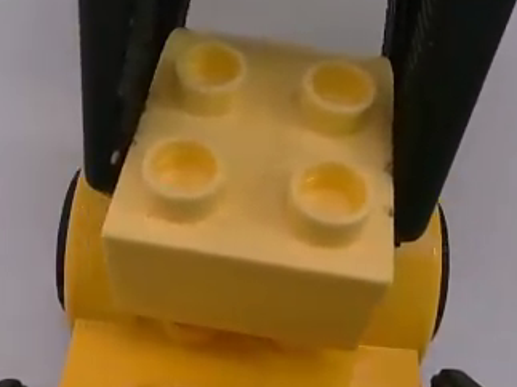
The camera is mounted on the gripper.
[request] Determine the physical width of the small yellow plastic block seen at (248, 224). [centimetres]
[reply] about 3.2 centimetres
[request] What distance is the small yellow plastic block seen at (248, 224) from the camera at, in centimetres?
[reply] about 7.2 centimetres
